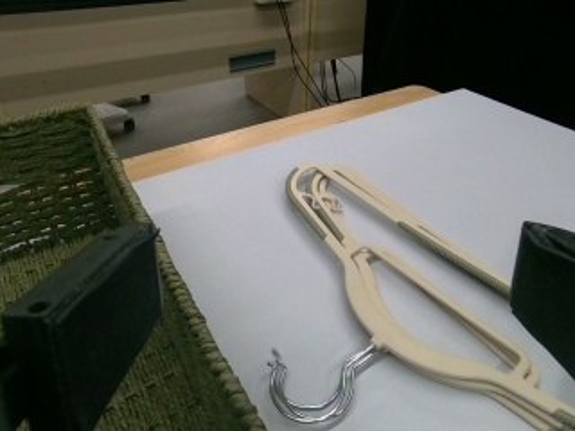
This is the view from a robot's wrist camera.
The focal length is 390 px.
How far is it from the surface at (369, 365) over to the surface at (288, 52) in millimetres? Number only.
Answer: 1598
How far is it from the surface at (22, 78) over to the surface at (70, 178) in millimetres? Number only.
Answer: 1141
How far is it from the surface at (110, 137) over to the surface at (403, 352) in millimetres? Number only.
Answer: 1837
Looking at this photo, is the surface at (403, 352) or the surface at (70, 178) farther from where the picture was taken?
Answer: surface at (70, 178)
